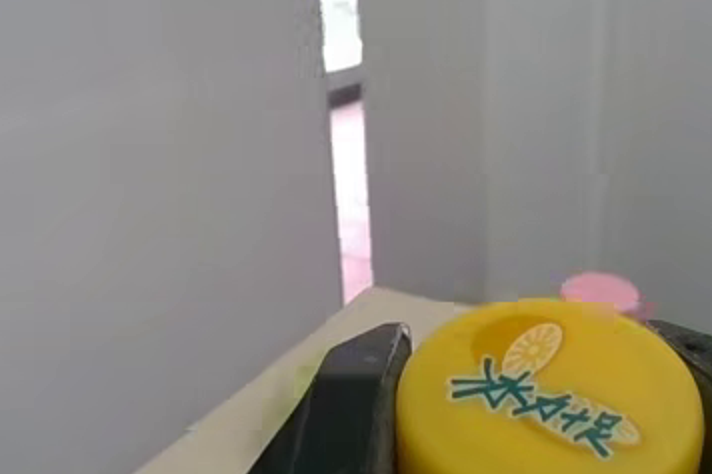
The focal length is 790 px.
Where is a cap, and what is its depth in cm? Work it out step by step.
Location: (549, 419)
Endpoints: (399, 469), (697, 469)
Apparent size = 697 − 399 = 298 px
True size ≈ 2.8 cm
Distance from the camera = focal length × true size ÷ apparent size = 790 × 2.8 ÷ 298 = 7.4 cm
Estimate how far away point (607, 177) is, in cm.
103.5
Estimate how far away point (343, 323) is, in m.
0.90
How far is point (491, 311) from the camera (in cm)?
9.0
